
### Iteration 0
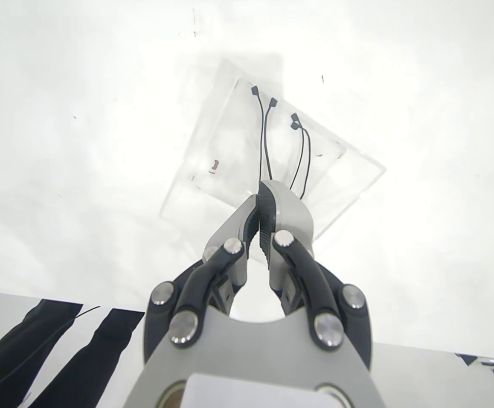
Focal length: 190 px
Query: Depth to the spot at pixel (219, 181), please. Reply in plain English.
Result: The spot at pixel (219, 181) lies at roughly 14.9 cm from the camera.
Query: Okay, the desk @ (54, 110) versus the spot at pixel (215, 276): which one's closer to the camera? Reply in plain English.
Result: Of the desk @ (54, 110) and the spot at pixel (215, 276), nearest the camera position is the spot at pixel (215, 276).
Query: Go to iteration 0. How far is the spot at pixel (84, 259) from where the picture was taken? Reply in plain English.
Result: Seen from the camera, the spot at pixel (84, 259) lies at a depth of 21.3 cm.

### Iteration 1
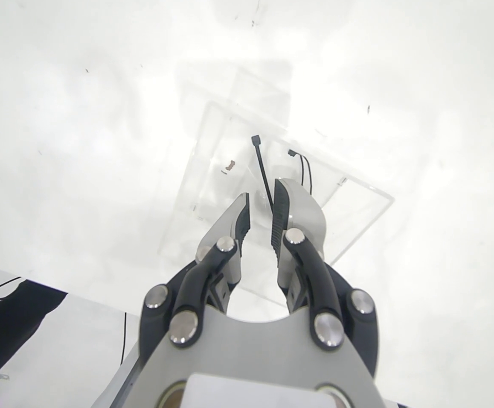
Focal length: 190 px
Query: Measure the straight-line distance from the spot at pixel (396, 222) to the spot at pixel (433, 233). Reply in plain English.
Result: The actual distance between the spot at pixel (396, 222) and the spot at pixel (433, 233) is close to 2.9 cm.
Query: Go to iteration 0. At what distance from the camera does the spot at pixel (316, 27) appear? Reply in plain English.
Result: The depth at the spot at pixel (316, 27) is 9.4 cm.
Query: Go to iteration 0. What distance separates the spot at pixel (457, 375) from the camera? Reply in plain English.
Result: Seen from the camera, the spot at pixel (457, 375) lies at a depth of 132.4 cm.
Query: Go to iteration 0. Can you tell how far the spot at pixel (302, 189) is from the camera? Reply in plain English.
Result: In camera coordinates, the spot at pixel (302, 189) has a depth of 14.5 cm.
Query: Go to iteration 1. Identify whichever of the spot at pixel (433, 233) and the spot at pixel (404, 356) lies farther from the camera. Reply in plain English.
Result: Between the spot at pixel (433, 233) and the spot at pixel (404, 356), the one lying at greater depth is the spot at pixel (404, 356).
